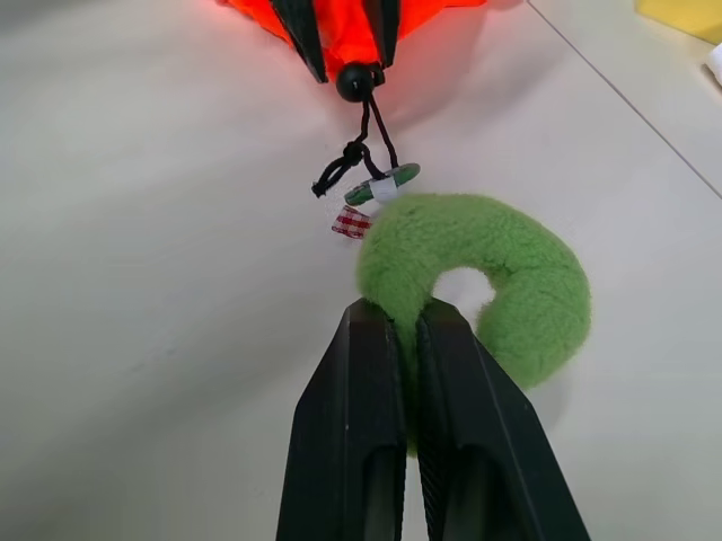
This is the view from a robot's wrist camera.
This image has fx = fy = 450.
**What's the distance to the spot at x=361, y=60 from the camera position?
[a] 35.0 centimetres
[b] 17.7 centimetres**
b

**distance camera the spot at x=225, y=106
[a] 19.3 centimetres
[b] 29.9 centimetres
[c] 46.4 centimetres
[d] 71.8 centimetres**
a

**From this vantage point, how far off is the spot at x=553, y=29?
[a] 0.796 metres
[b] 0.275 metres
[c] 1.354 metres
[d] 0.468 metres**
b

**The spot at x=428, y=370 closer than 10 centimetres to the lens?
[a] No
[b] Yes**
b

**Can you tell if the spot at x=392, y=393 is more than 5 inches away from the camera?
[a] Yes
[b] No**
b

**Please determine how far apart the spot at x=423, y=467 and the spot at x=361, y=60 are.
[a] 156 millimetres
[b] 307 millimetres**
a

